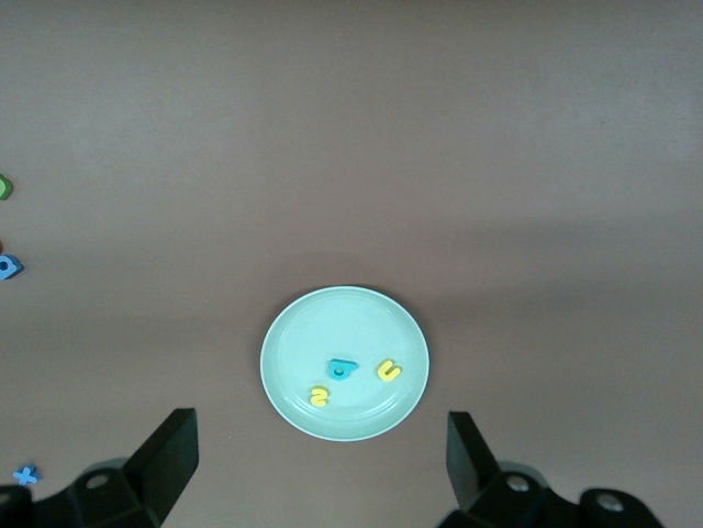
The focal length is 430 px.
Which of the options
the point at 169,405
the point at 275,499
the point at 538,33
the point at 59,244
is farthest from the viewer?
the point at 275,499

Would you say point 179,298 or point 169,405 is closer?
point 179,298

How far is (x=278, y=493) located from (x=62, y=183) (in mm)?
467

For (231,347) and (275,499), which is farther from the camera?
(275,499)

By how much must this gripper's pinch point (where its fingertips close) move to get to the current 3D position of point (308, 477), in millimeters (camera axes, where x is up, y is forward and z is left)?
(-222, 398, 50)

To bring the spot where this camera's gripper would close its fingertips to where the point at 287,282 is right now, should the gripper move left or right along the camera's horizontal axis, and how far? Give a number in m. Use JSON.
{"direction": "left", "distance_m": 0.068}

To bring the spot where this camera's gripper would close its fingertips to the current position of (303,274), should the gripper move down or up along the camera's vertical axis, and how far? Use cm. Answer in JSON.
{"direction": "up", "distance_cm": 5.0}

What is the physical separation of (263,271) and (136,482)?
1.280 ft

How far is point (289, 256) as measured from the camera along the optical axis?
0.49m

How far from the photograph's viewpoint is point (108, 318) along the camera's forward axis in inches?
19.98

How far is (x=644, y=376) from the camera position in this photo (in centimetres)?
53.2

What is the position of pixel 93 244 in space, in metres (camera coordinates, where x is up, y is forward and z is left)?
(0.024, 0.487, 0.300)

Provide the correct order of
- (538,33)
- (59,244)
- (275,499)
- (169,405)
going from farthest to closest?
(275,499) > (169,405) > (59,244) > (538,33)

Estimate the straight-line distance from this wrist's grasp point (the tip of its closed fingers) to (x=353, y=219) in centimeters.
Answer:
33.9

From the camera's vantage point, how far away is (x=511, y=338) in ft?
1.70

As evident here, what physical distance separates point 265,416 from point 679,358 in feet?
1.73

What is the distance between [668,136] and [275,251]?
1.502 feet

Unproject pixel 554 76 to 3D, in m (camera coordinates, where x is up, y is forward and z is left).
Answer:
(0.203, 0.451, -0.214)

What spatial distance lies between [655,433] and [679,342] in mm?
128

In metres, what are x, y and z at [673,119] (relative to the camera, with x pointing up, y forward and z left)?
(0.161, 0.463, -0.351)

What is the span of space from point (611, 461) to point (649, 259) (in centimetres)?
27.5

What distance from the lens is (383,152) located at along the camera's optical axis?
46.7cm

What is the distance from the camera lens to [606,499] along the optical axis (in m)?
0.10

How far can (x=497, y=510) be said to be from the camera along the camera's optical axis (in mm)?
95

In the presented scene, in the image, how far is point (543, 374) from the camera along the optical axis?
530 millimetres

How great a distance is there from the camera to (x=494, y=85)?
0.45m

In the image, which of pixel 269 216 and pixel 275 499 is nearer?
pixel 269 216
